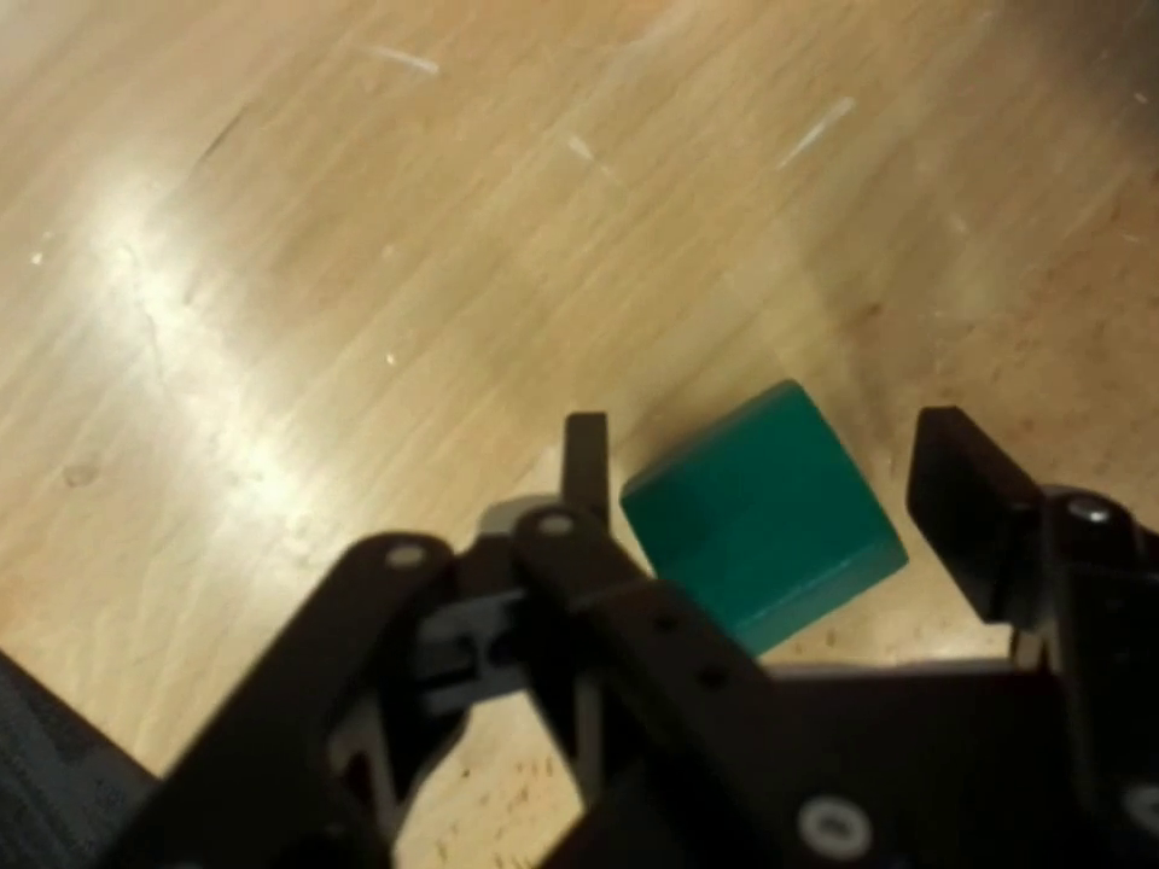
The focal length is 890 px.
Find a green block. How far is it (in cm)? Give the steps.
Position in the image: (762, 526)
Endpoints: (699, 434), (819, 616)
Apparent size = √((819 − 699)² + (616 − 434)²) = 218 px
Actual size ≈ 4.1 cm
Distance from the camera = focal length × actual size ÷ apparent size = 890 × 4.1 ÷ 218 = 16.7 cm
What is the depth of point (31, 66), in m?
0.192
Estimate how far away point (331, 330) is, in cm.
19.5
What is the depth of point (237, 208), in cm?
19.3
